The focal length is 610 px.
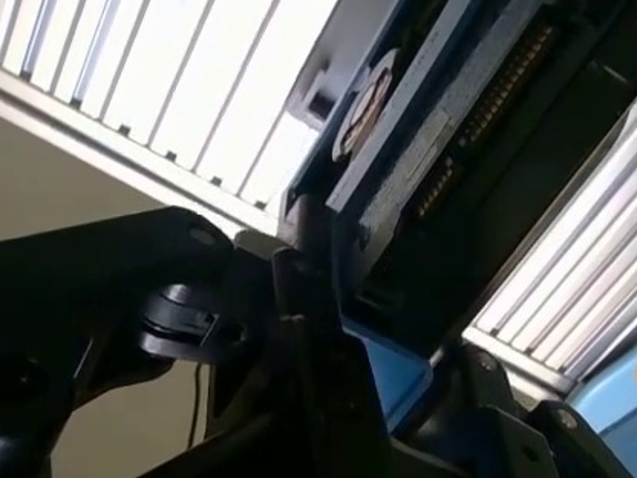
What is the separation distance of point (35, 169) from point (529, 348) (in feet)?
3.872

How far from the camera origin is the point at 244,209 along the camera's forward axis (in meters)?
0.503

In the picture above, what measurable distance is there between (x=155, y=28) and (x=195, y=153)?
9.4 centimetres

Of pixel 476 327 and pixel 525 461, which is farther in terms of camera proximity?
pixel 476 327

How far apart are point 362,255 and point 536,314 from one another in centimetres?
43.9

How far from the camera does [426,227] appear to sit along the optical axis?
0.122 meters

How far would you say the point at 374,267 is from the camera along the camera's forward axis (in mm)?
124

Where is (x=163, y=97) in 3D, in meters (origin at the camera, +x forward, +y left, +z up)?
(0.473, 0.117, 0.107)

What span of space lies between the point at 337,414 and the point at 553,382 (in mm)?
530

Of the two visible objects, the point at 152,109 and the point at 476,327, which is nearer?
the point at 152,109

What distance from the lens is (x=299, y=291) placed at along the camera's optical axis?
0.108 m

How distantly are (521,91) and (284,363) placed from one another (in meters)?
0.067

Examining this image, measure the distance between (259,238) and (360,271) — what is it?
0.88 inches

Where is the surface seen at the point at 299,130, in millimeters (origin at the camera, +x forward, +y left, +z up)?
(476, 14, 82)

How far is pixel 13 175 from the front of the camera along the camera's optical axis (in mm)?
1374

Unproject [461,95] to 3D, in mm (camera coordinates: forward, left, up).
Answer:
(122, -29, 28)

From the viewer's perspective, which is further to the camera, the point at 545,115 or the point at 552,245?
the point at 552,245

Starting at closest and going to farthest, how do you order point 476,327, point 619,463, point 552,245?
point 619,463 < point 552,245 < point 476,327

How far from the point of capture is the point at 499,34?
0.119m

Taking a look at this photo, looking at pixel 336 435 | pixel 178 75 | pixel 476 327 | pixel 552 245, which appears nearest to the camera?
pixel 336 435

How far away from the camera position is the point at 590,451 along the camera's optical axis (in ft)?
0.332

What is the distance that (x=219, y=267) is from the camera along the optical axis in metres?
0.108

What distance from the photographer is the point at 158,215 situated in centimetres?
11.0
